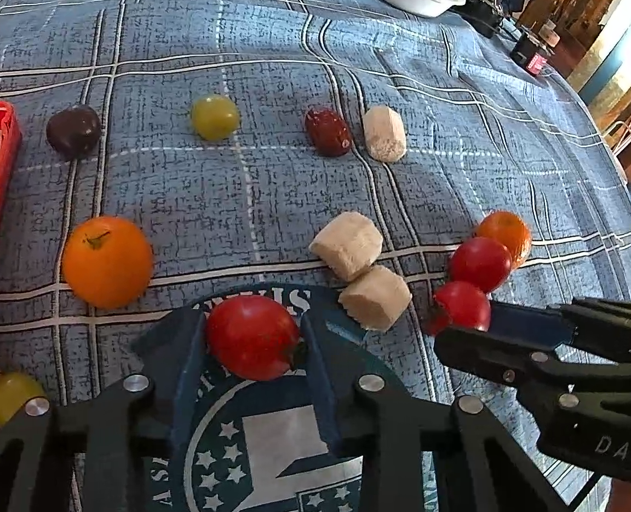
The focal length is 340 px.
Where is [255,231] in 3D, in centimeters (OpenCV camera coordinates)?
(-2.7, -1.1, 15.0)

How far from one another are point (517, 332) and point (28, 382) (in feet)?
0.683

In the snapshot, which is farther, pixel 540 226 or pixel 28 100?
pixel 540 226

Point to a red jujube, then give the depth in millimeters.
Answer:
(327,132), 173 millimeters

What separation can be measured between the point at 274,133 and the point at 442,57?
0.223m

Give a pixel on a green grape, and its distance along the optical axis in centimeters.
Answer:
(10,395), 7.2 centimeters

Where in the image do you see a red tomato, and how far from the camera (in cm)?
[251, 338], 10.4 cm

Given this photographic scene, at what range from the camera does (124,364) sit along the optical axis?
10.9 centimetres

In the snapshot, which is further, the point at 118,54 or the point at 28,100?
the point at 118,54

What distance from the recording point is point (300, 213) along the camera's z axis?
0.527 ft

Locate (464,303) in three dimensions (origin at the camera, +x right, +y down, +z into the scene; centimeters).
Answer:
(6.6, 2.1, 13.8)

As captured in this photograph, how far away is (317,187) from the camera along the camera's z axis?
16.8 cm

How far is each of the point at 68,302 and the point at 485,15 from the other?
1.998 feet

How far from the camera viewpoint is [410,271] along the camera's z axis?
16.7 cm

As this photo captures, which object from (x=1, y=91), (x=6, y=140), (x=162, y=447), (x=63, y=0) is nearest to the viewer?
(x=162, y=447)

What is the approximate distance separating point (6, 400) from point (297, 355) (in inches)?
4.16

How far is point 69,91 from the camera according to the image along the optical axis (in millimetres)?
145

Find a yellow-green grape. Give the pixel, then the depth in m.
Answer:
[214, 117], 0.152 m

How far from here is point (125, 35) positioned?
16.9 cm

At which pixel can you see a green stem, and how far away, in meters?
(97, 241), 0.098 meters

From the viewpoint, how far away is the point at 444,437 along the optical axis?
0.071 metres

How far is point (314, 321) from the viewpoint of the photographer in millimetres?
110

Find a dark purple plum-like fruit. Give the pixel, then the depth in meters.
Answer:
[73,132], 0.122 meters
